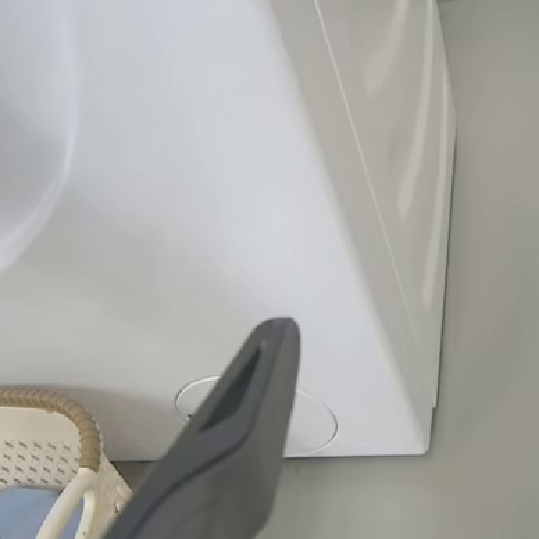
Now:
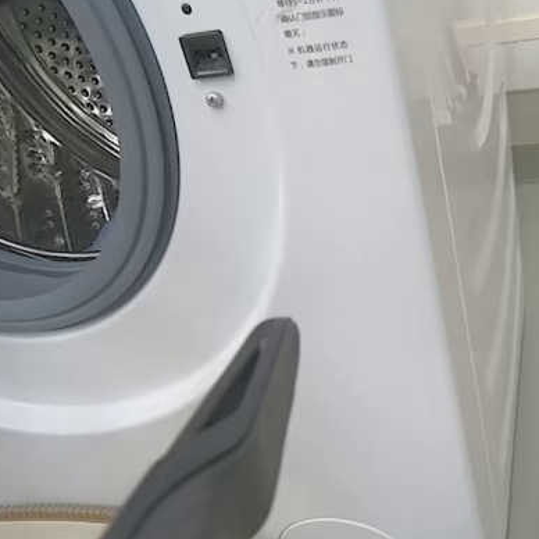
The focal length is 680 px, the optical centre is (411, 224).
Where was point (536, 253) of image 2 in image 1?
[469, 75]
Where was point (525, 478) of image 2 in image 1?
[458, 314]
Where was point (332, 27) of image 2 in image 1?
out of view
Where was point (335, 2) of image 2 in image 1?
out of view
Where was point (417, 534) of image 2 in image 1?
[327, 385]
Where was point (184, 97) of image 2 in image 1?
out of view
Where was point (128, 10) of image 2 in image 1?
out of view
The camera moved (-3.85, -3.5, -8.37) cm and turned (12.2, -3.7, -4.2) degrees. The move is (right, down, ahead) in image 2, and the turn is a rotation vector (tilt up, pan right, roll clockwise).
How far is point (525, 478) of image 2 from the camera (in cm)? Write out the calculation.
Match in image 1: (458, 314)
Lens distortion: small
Without the rotation = (458, 314) rotated by (-12.2, 3.7, 4.2) degrees = (494, 474)
Disparity in x = 494 - 525 = -31 px
Pixels from centre = 494 - 411 = 83 px
Depth = (focal length * move right - pixels from centre * move ahead) / disparity = (680 * (-3.85) - 83 * (-8.37)) / (-31) = (-2618 - (-694.71)) / (-31) = -1923.29 / (-31) = 62.0 cm
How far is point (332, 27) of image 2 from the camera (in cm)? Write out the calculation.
Match in image 1: out of view, so can't triangulate
Estimated depth ≈ 28.3 cm
